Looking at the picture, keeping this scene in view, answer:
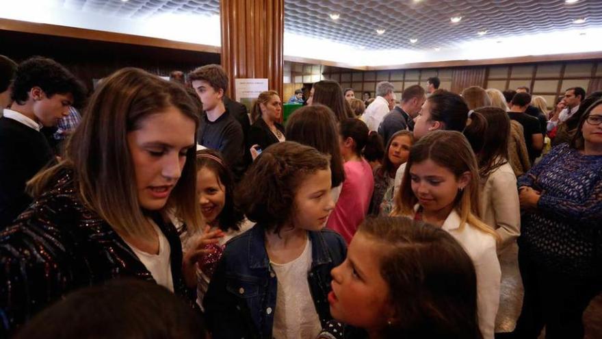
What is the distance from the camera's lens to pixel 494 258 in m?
1.24

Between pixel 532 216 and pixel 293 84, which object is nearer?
pixel 532 216

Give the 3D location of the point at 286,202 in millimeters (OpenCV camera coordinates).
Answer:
(-55, 122, 1118)

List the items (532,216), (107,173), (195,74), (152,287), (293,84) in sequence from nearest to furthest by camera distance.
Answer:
(152,287), (107,173), (532,216), (195,74), (293,84)

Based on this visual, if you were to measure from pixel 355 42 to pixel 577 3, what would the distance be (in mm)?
5497

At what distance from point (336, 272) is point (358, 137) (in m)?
1.41

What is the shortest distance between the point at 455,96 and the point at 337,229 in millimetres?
1138

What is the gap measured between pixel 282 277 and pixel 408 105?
2744mm

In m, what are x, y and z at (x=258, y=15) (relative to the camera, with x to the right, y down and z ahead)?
(-0.50, -1.84, 3.61)

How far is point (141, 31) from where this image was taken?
6562 mm

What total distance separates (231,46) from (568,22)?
24.2ft

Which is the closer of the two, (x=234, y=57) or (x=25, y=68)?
(x=25, y=68)

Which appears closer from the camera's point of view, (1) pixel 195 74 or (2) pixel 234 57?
(1) pixel 195 74

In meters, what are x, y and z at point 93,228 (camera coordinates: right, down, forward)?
(-0.48, 0.14, 0.70)

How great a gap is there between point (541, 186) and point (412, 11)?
5.42 m

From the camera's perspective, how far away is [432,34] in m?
8.06

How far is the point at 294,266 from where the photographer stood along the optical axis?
113 cm

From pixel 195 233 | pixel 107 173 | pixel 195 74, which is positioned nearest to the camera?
pixel 107 173

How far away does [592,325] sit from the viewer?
2.28 meters

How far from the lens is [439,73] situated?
1067 cm

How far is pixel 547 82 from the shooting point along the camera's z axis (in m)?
8.81

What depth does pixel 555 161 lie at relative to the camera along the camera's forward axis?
5.75ft

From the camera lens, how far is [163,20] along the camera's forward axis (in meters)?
6.60
